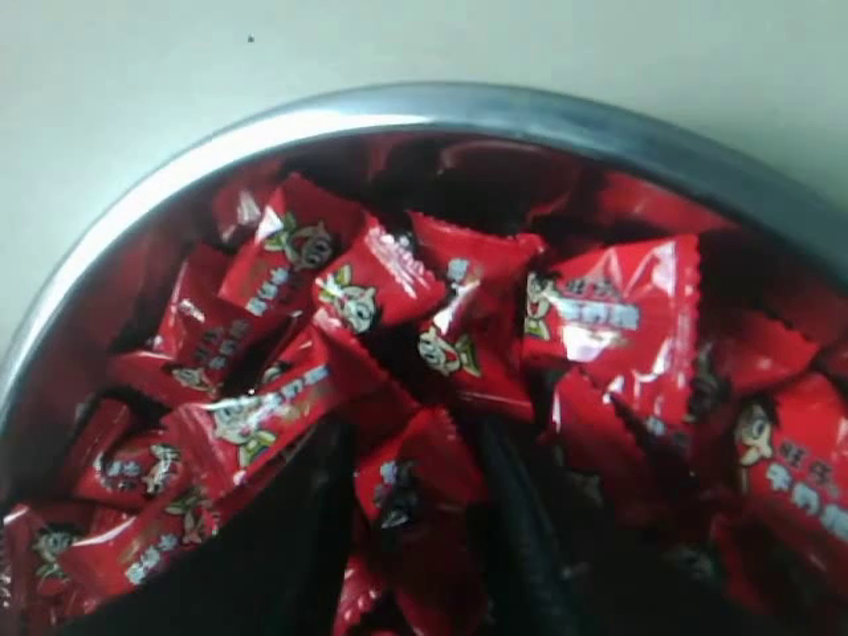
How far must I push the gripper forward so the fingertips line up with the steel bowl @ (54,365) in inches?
1.7 in
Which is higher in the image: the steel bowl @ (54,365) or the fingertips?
the steel bowl @ (54,365)
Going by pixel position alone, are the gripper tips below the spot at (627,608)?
no
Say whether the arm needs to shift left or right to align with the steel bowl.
left
